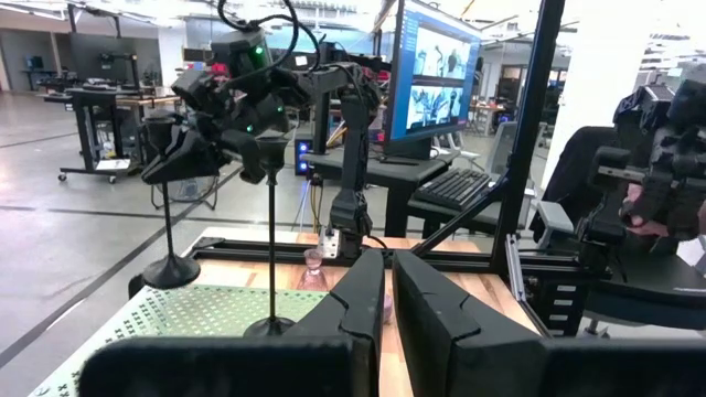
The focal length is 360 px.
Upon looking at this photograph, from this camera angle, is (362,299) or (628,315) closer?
(362,299)

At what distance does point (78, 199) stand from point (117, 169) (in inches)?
19.62

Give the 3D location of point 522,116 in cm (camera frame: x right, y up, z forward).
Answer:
(30.8, 15.9, 65.8)

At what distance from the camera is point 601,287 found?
2.623ft

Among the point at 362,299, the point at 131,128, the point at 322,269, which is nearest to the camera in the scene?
the point at 362,299

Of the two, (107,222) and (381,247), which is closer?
(381,247)

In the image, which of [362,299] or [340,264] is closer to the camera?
[362,299]

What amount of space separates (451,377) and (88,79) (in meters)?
3.767

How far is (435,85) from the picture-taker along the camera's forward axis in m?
1.099

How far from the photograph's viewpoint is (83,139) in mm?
3080

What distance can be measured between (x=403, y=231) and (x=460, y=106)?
21.91 inches

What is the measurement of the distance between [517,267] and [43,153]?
453.5cm

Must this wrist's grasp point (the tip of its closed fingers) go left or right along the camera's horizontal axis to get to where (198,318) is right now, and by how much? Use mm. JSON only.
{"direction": "left", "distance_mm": 242}

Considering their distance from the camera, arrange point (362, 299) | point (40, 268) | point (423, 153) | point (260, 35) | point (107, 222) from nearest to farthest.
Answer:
1. point (362, 299)
2. point (260, 35)
3. point (423, 153)
4. point (40, 268)
5. point (107, 222)

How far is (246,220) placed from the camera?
2657 mm

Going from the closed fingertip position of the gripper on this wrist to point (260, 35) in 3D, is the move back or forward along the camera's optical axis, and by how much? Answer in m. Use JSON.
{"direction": "forward", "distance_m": 0.301}

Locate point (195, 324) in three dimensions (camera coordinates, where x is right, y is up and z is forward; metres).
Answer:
(-0.229, -0.176, 0.508)

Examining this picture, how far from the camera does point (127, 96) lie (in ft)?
10.097

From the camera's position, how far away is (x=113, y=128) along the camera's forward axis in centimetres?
327.9

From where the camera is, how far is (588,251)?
0.791m

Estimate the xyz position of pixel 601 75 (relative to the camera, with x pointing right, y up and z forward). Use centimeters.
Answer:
(186.0, 95.9, 267.2)

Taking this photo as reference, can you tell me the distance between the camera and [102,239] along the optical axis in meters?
2.283

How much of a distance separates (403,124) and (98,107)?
11.149 feet

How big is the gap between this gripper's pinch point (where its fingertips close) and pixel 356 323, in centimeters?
4.8

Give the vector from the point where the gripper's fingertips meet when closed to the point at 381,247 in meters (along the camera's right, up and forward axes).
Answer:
(0.047, -0.083, 0.695)

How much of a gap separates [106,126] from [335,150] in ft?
10.449

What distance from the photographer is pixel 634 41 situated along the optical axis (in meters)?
2.509
